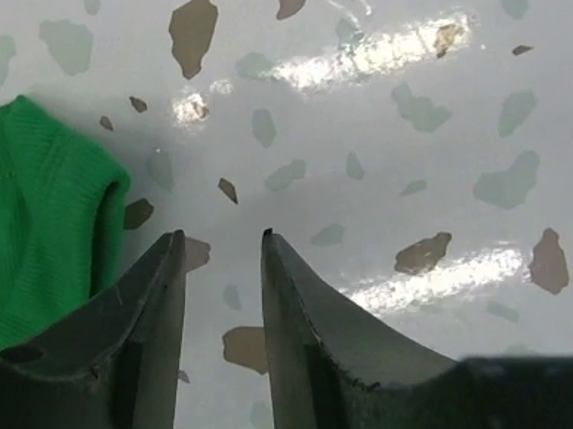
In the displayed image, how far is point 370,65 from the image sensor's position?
0.180 metres

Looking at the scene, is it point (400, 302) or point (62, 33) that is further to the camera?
point (400, 302)

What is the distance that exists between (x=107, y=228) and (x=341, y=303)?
0.316 ft

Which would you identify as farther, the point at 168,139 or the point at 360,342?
the point at 168,139

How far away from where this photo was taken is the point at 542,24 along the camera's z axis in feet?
0.595

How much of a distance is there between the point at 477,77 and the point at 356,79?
3.7 cm

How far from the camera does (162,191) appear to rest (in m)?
0.182

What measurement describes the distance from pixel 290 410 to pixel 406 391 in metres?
0.046

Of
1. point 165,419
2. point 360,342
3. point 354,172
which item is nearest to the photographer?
point 360,342

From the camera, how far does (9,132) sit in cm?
16.9

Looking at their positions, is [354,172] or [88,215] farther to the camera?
[354,172]

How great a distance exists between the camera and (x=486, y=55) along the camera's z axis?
18.2cm

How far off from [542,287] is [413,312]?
0.042 m

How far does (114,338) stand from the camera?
0.080 m

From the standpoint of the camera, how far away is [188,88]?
177 millimetres

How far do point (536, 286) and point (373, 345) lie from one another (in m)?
0.133

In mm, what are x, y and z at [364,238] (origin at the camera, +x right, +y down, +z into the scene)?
(24, 7, 189)

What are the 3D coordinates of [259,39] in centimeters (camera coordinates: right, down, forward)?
(-0.8, -5.4, 17.6)

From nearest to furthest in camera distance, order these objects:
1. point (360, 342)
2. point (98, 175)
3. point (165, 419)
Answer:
point (360, 342), point (165, 419), point (98, 175)

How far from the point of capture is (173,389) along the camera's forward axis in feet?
0.397

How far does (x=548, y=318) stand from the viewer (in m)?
0.197

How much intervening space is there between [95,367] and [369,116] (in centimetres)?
13.6

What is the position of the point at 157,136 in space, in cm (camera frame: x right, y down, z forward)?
(-4.0, -2.4, 17.9)
